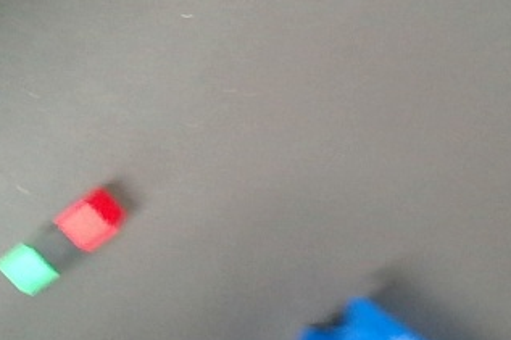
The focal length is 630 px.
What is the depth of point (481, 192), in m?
0.576
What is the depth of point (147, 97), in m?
0.530
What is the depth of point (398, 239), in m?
0.584
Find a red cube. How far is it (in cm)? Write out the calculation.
Pixel: (92, 219)
Edge pixels: (76, 201), (108, 239)
Size in pixels = √((108 - 76)² + (239 - 201)²) = 50 px
Physical size ≈ 4.1 cm
Distance from the camera = focal length × physical size / size in pixels = 630 × 4.1 / 50 = 51.7 cm
